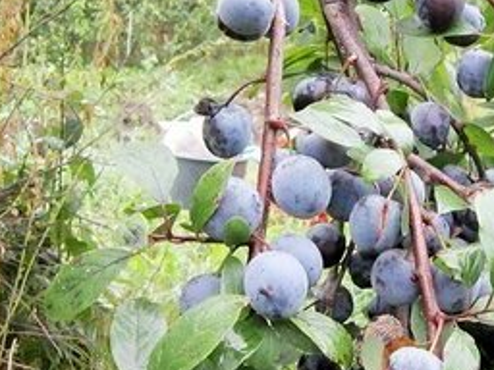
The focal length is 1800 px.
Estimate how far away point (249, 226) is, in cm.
71.2
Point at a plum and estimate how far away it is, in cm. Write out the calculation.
Pixel: (274, 284)
Endpoints: (267, 251), (284, 318)
Span in pixels = √((284 − 267)² + (318 − 251)²) = 69 px
Actual span ≈ 2.7 cm
Distance from the camera = focal length × actual span ÷ span in pixels = 1800 × 2.7 ÷ 69 = 70.4 cm
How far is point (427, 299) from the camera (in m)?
0.72
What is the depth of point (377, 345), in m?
0.72
